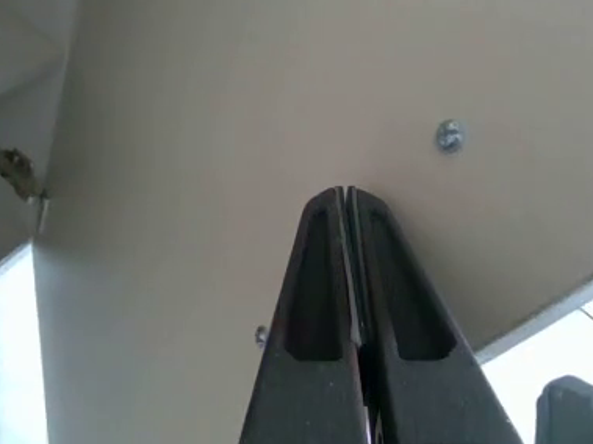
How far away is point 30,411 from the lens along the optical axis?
63.9cm

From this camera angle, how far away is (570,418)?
1.315 feet

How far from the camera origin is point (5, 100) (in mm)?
490

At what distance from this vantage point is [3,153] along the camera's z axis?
0.523 metres

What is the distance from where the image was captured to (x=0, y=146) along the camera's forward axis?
0.528 meters

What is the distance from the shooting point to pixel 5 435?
1.994 feet

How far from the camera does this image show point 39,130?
49.9 cm
